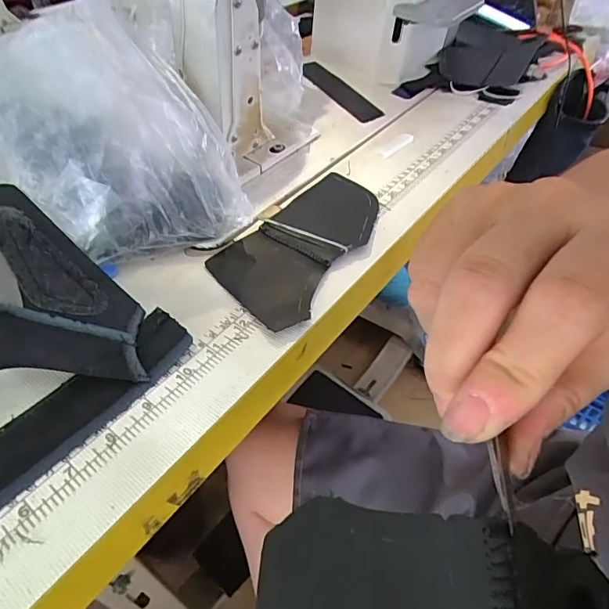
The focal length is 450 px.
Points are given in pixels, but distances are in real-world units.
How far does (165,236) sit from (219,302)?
6.6cm

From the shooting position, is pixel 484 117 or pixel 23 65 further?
pixel 484 117

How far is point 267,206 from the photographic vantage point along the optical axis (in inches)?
15.97

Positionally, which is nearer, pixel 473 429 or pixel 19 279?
pixel 473 429

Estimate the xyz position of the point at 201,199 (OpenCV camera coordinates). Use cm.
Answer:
(-7.5, -7.6, 32.6)

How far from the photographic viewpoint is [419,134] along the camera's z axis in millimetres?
484

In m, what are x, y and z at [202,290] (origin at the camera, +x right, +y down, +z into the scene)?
(-0.076, -0.010, 0.335)

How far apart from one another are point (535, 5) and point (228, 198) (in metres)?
0.698

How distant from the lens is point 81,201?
0.303 metres

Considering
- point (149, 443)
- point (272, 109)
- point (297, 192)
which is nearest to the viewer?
point (149, 443)

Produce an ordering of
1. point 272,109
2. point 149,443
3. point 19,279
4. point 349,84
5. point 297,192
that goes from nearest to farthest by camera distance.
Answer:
point 149,443, point 19,279, point 297,192, point 272,109, point 349,84

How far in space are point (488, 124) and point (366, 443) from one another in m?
0.372

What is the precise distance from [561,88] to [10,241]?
655 mm

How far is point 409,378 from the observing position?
113.1 cm

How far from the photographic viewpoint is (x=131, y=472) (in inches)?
9.45

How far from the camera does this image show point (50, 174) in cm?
30.4

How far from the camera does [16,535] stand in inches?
8.63

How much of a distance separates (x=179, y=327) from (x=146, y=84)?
0.162 meters

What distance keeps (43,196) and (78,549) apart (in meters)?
0.223

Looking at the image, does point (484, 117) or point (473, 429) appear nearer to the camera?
point (473, 429)

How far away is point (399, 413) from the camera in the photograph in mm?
1107

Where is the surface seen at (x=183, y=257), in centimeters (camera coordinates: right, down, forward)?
(-9.8, -3.8, 36.4)

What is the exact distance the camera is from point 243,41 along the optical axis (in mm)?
356
